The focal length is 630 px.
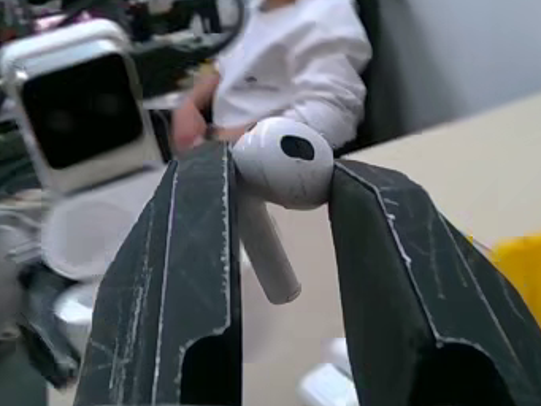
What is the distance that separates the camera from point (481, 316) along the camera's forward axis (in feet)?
0.216

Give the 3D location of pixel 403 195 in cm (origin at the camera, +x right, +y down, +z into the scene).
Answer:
(1.7, -0.1, 7.9)

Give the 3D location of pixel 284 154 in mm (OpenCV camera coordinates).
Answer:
(2, -8, 97)

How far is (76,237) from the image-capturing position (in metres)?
0.232

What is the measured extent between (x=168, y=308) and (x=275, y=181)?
39 mm

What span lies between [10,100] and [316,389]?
0.897ft

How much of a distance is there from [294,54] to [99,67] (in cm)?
104.3

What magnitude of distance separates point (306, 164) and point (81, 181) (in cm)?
15.1

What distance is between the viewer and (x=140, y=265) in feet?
0.220

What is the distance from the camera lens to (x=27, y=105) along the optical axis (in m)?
0.207

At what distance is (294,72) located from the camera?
1.235 metres

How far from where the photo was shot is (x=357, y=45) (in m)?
1.205

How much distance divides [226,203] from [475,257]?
0.095 ft

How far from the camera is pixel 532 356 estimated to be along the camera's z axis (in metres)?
0.064

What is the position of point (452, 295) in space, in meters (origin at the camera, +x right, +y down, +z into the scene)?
(0.019, 0.009, 0.067)

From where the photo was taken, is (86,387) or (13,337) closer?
(86,387)

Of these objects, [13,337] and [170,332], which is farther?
[13,337]

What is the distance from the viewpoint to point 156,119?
247 millimetres

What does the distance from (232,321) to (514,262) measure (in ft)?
1.308

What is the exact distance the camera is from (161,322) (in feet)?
0.200
